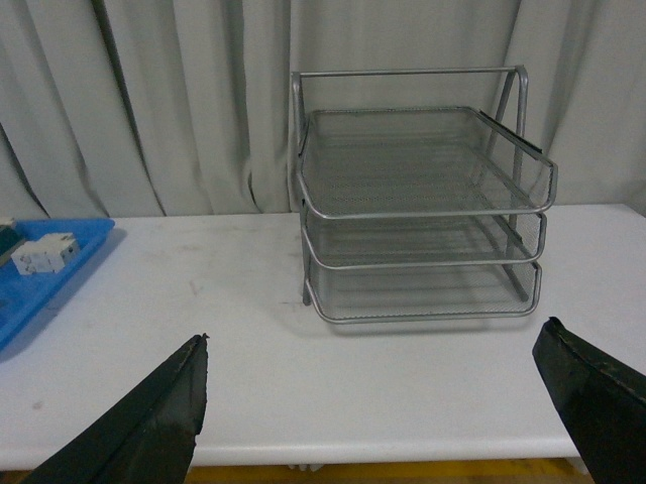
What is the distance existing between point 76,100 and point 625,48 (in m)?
0.820

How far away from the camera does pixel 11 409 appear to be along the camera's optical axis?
1.304ft

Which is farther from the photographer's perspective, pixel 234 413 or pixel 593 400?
pixel 234 413

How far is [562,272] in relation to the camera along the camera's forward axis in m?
0.568

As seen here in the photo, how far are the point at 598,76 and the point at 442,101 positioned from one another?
0.744 feet

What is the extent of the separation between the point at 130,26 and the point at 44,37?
12.2 centimetres

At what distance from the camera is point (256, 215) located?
0.737 meters

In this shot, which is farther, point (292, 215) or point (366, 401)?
point (292, 215)

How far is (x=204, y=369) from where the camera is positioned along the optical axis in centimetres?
9.8

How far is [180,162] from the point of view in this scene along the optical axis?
2.219ft

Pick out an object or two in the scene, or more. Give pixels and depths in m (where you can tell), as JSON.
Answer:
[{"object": "white terminal block", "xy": [45, 253], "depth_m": 0.574}, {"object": "rack", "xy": [424, 212]}]

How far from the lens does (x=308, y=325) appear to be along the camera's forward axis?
1.613 ft

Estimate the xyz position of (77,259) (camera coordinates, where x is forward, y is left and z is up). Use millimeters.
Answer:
(579, 358, -19)

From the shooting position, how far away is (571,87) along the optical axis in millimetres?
622

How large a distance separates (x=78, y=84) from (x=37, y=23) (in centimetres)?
8.3

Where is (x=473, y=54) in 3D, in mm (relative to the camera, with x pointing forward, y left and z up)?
(608, -229, 293)

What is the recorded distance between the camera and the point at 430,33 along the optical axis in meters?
0.588

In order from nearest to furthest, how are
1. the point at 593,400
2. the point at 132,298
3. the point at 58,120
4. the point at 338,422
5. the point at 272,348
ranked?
the point at 593,400 < the point at 338,422 < the point at 272,348 < the point at 132,298 < the point at 58,120
